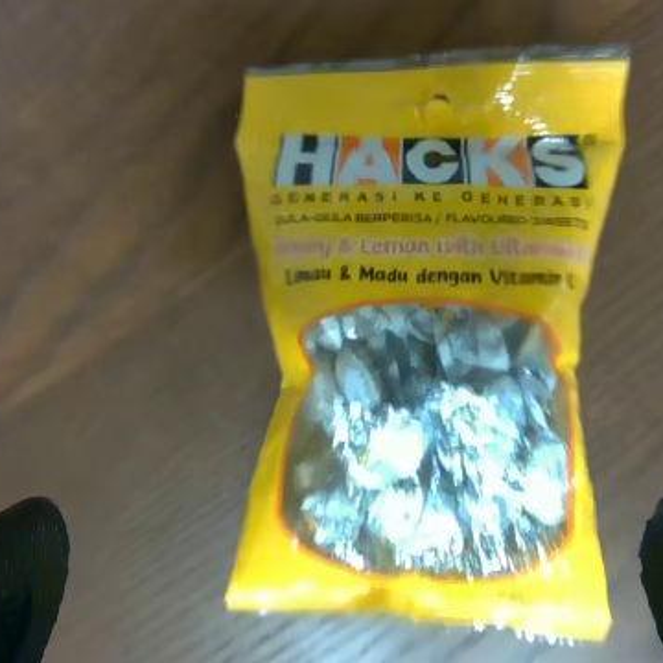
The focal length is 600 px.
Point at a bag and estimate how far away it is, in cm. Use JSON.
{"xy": [431, 162], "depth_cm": 16.4}
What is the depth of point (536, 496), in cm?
15.8
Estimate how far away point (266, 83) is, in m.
0.180
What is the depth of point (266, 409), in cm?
19.5
